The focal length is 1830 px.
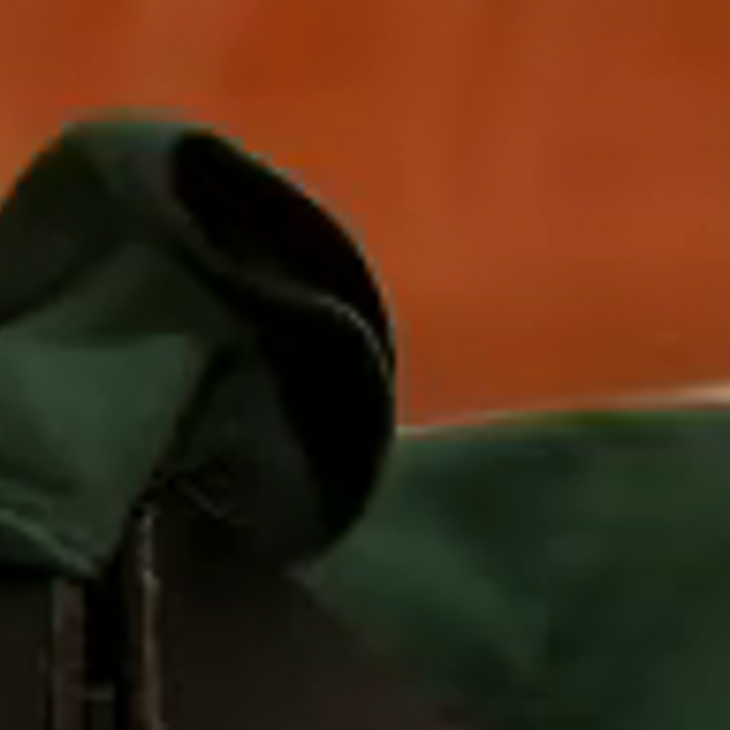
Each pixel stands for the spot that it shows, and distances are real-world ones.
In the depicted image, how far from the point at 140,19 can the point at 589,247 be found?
0.284 metres

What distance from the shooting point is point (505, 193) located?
102.0 centimetres

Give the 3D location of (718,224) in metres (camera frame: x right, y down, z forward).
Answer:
(0.196, -0.080, 1.054)

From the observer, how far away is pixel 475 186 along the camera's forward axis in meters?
1.016

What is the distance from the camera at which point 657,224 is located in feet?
3.405

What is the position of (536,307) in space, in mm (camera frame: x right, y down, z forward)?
(87, -30, 959)

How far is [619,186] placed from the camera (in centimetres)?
105.3

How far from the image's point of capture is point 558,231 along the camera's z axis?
39.73 inches

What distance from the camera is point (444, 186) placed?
100.9cm

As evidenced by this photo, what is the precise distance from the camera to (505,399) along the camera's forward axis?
90.6cm

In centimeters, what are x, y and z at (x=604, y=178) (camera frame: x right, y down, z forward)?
(13.4, -10.6, 105.3)

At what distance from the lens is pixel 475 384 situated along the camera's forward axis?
35.74 inches

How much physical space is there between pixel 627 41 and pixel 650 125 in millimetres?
83

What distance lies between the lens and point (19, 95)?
96.1 centimetres
